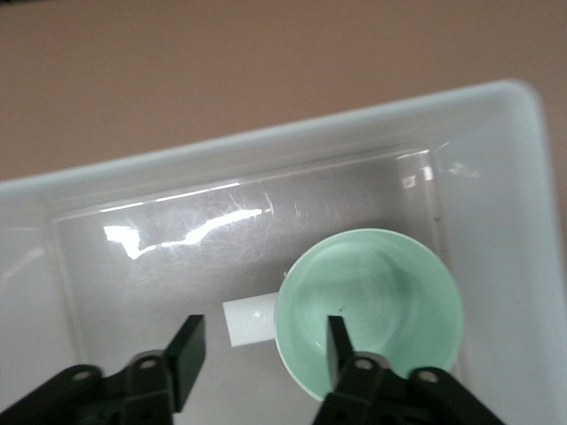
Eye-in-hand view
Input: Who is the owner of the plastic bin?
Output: The photo does not show who owns the plastic bin, so this cannot be determined.
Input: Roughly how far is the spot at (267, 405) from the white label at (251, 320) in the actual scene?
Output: 0.070 m.
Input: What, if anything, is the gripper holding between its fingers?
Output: The gripper does not appear to be holding anything, although one finger overlaps the green round container in the view.
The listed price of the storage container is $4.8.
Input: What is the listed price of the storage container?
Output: $4.8
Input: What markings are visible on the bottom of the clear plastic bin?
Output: Fine scratches and bright, glossy reflections
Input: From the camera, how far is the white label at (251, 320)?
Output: 0.265 m.
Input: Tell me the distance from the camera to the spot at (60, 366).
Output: 0.256 m.
